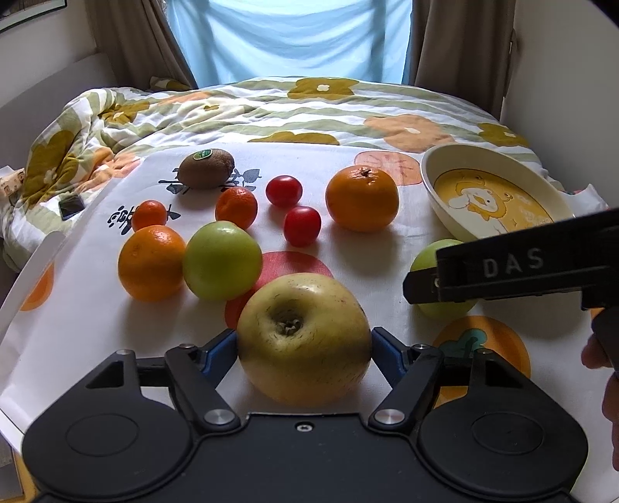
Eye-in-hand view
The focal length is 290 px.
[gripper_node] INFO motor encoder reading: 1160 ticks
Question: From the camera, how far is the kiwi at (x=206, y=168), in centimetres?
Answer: 27.4

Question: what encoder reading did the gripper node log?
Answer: 1160 ticks

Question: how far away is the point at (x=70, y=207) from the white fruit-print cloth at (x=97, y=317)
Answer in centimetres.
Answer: 71.1

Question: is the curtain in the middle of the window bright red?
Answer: No, the middle curtain is light blue.

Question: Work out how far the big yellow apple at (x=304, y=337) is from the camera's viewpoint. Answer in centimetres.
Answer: 11.7

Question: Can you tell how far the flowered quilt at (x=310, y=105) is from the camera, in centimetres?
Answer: 90.8

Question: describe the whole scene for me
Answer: A black gripper is closed around or lined up with a big yellowish round fruit on a white printed cloth. Other fruit, small red and orange round items and a bowl are spread out behind it, and a second black tool marked DAS comes in from the right. A bed with a patterned quilt and a curtained window are in the background.

